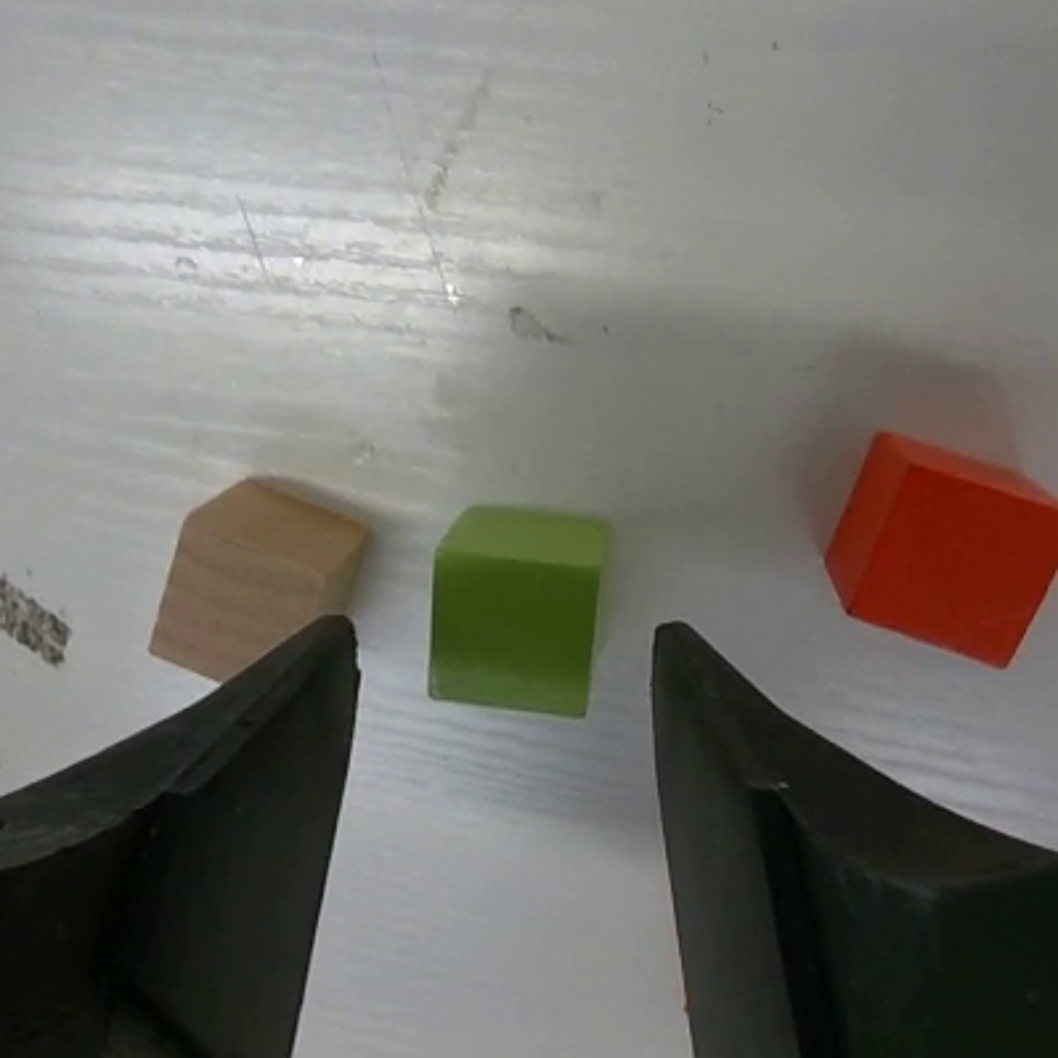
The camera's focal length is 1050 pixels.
Which would a vertical shutter slit moving right-to-left across the frame expose last, the lime green block near 521,571 or the red block near 950,544?
The lime green block.

If a divider is placed between the red block near 950,544 and the tan cube near 266,563, on which side of it in the image does the tan cube near 266,563 end up, right or left?
Left.

Laying a cloth over one half of the frame, right or left, which half leaves the tan cube near 266,563 uncovered?
Right.

